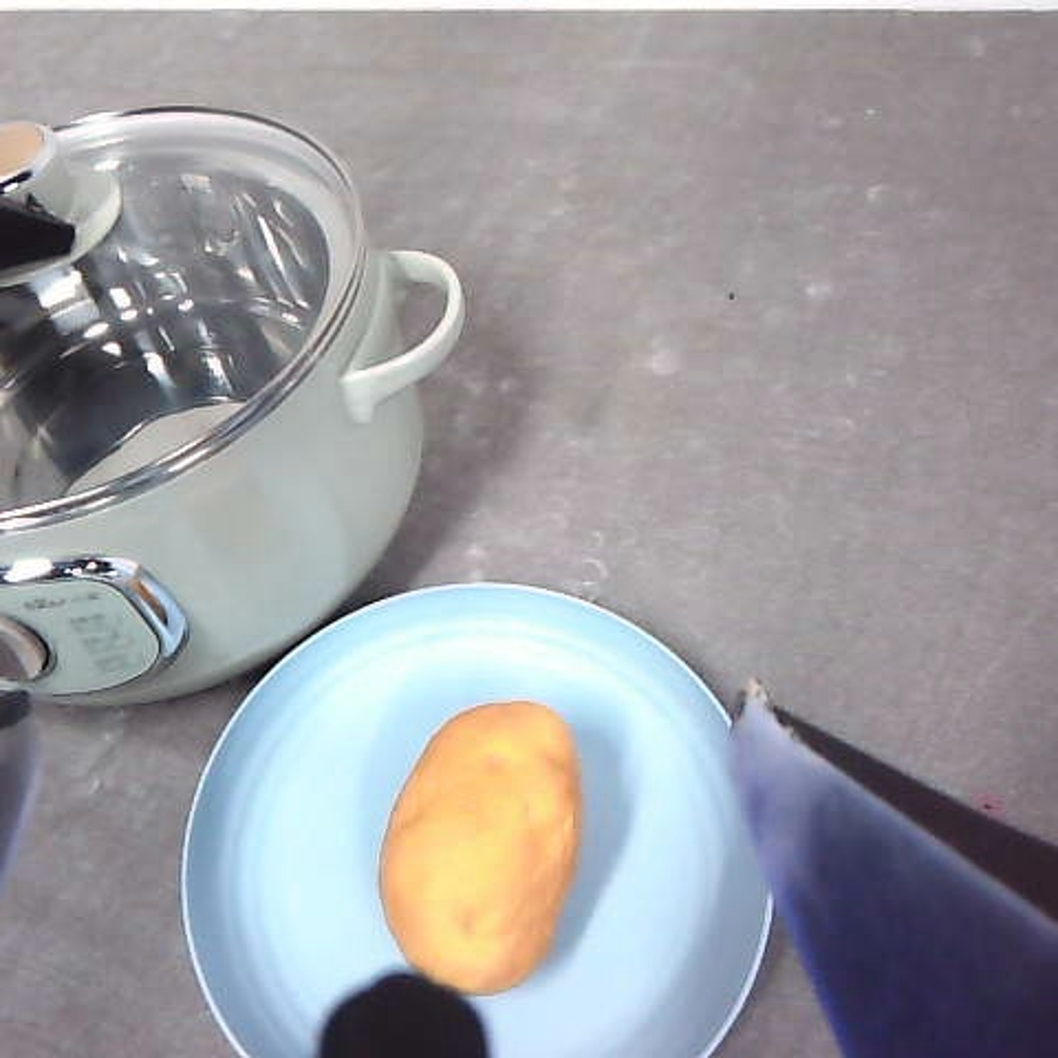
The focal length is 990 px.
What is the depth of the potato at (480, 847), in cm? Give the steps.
Physical span ~ 9.1 cm
Edge pixels: (439, 981), (527, 701)
Span in pixels = sqrt((527 - 439)**2 + (981 - 701)**2) = 294 px
Depth = focal length * physical span / span in pixels = 990 * 9.1 / 294 = 30.6 cm
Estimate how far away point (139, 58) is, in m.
0.81
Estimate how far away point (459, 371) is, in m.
0.52
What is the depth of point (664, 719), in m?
0.37
